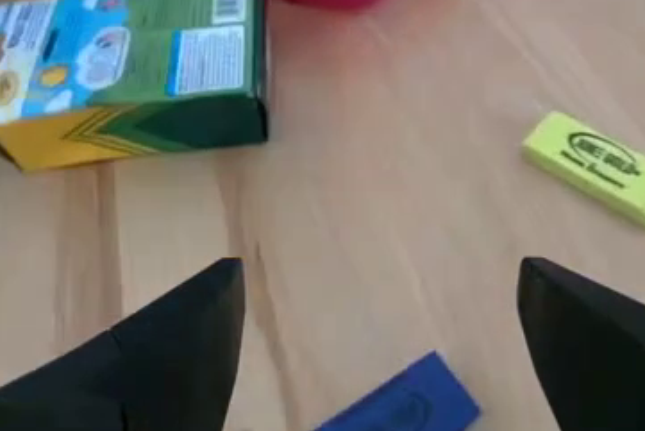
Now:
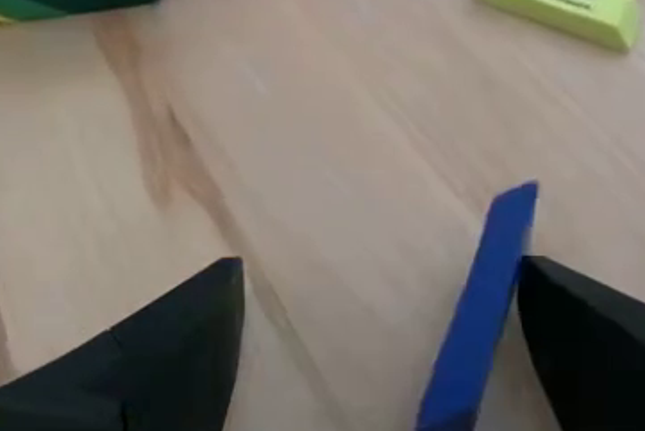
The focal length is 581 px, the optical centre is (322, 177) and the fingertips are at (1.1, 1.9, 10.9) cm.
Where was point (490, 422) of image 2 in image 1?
out of view
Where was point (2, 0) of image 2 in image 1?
[157, 141]
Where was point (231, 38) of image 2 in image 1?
[311, 180]
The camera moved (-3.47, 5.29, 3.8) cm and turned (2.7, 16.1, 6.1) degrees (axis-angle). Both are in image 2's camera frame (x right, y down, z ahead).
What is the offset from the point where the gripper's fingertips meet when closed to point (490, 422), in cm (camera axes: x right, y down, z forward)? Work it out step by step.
Same point in image 1: out of view, so can't triangulate
Depth ~ 9.9 cm
Right of the camera = (x - centre x) * depth / focal length = (490 - 322) * 9.9 / 581 = 2.9 cm
Down from the camera = (y - centre y) * depth / focal length = (422 - 177) * 9.9 / 581 = 4.2 cm
Offset = (right, down, depth) - fingertips = (2.9, 4.2, 9.9) - (1.1, 1.9, 10.9) = (1.8, 2.3, -1.0) cm
Between the fingers? no
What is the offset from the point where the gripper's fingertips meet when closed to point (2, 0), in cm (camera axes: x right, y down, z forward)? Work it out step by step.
Same point in image 1: (157, 141)
Lens distortion: small
Without the rotation = (157, 141) rotated by (-2.7, -16.1, -6.1) degrees = (-42, 195)
Shift in y = 195 - 0 = 195 px
Pixels from centre = 195 - 177 = 18 px
Depth = (focal length * move down - pixels from centre * move ahead) / shift = (581 * 5.29 - 18 * 3.8) / 195 = (3073.49 - 68.4) / 195 = 3005.09 / 195 = 15.4 cm
Right of the camera = (x - centre x) * depth / focal length = (2 - 322) * 15.4 / 581 = -8.5 cm
Down from the camera = (y - centre y) * depth / focal length = (0 - 177) * 15.4 / 581 = -4.7 cm
Offset = (right, down, depth) - fingertips = (-8.5, -4.7, 15.4) - (1.1, 1.9, 10.9) = (-9.6, -6.6, 4.5) cm
Between the fingers? no
